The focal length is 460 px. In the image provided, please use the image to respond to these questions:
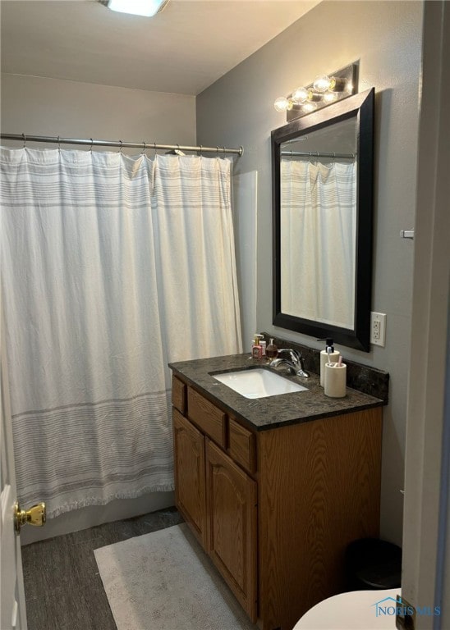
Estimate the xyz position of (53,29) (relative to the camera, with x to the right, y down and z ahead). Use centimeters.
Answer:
(-79, -132, 214)

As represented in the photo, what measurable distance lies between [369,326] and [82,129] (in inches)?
83.1

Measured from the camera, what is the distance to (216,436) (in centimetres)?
194

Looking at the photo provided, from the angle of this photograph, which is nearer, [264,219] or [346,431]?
[346,431]

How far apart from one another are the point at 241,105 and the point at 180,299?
45.2 inches

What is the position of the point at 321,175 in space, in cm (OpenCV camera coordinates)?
(43, -62, 207)

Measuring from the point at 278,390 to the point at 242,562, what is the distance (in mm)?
731

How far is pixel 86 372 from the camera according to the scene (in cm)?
246

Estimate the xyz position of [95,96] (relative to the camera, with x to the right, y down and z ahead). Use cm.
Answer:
(-79, -134, 284)

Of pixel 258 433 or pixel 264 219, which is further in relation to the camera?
pixel 264 219

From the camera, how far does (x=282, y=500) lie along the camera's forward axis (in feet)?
5.51

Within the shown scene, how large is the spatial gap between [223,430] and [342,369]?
53 centimetres

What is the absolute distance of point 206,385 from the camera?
2.02m

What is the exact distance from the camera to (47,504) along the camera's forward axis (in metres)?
2.44

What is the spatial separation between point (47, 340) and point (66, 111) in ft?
4.63

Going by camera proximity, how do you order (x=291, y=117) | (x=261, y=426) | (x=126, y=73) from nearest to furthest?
1. (x=261, y=426)
2. (x=291, y=117)
3. (x=126, y=73)

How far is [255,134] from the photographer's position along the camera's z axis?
8.25 ft

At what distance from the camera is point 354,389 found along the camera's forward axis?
6.32 ft

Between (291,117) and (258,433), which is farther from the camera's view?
(291,117)

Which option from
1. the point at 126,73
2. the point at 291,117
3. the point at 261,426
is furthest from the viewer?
the point at 126,73

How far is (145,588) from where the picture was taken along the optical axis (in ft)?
6.84

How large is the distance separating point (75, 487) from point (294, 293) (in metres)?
1.57

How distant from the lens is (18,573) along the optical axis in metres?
1.04
